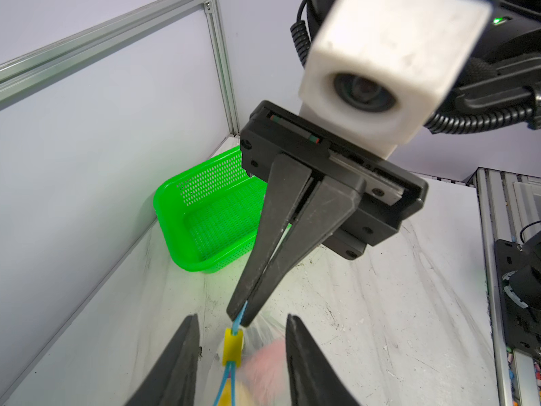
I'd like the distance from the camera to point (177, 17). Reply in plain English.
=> Measured from the camera, point (177, 17) is 20.7 inches away.
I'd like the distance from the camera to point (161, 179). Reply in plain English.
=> Measured from the camera, point (161, 179) is 24.0 inches away.
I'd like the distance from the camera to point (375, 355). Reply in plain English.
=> Measured from the camera, point (375, 355) is 15.8 inches away.
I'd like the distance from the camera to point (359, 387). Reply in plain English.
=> Measured from the camera, point (359, 387) is 14.7 inches away.
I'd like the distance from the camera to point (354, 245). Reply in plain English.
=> Measured from the camera, point (354, 245) is 6.2 inches away.
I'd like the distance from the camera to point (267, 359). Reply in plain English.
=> Measured from the camera, point (267, 359) is 15.7 inches away.
